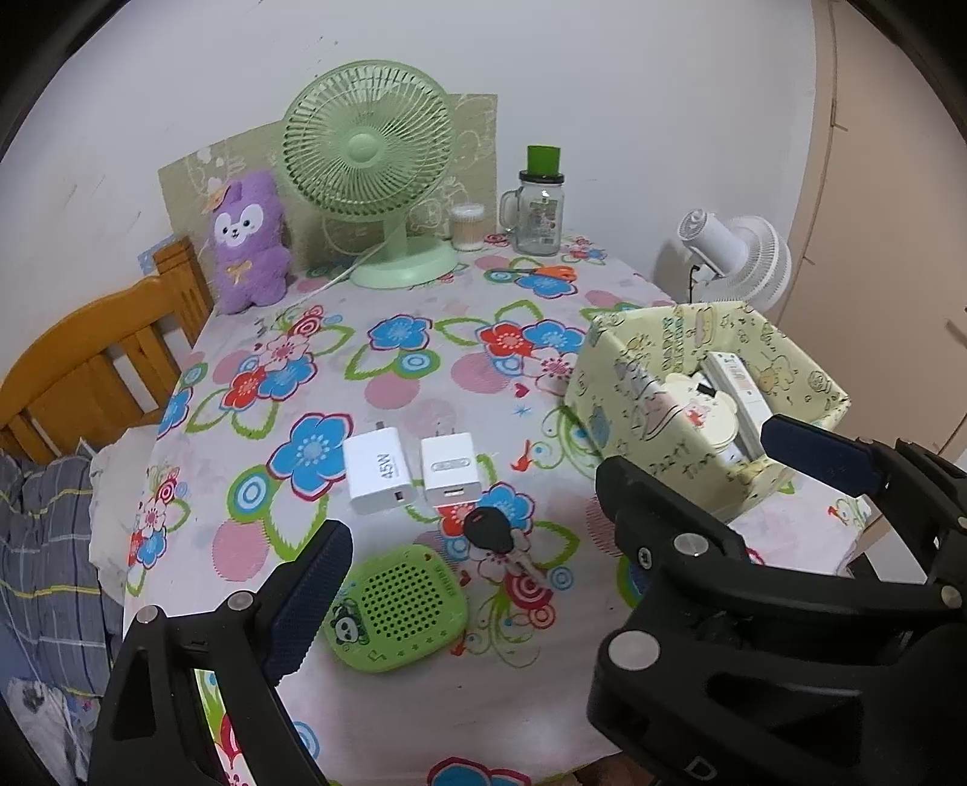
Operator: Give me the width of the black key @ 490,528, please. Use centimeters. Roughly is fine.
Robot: about 3 centimeters
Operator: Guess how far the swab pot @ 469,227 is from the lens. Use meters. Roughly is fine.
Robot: about 0.56 meters
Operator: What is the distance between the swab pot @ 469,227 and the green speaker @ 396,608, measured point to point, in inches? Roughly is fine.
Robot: about 22 inches
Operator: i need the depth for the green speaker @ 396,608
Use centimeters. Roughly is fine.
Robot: about 20 centimeters
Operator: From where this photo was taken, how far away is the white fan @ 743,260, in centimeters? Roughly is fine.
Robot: about 63 centimeters
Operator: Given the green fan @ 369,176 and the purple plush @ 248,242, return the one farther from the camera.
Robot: the purple plush
